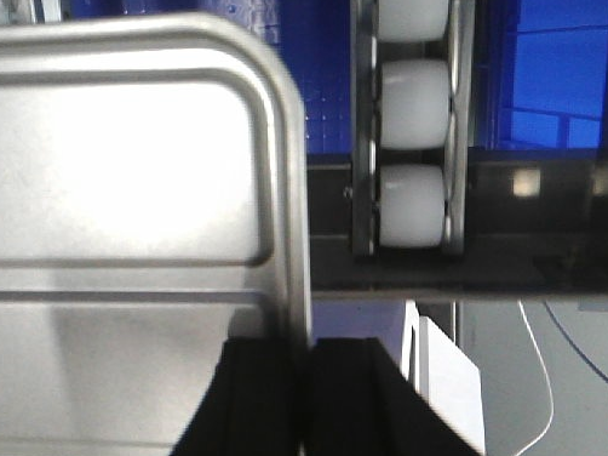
Pixel 187,118 is at a depth of 11.6 centimetres.
Depth comparison of pixel 64,124 and pixel 556,289: the farther is pixel 556,289.
The z-distance from the camera to pixel 207,184 is 11.9 centimetres.
Pixel 211,347 is at a depth of 12.9 centimetres.
Going straight from pixel 211,347 to pixel 156,290 covers 1.7 centimetres.
The distance from pixel 207,184 to pixel 64,124 is 3.0 centimetres.
In this image, the depth of pixel 136,182 is roughly 12.0 centimetres.
Measured from the camera, pixel 156,290 is 12.7 centimetres away.
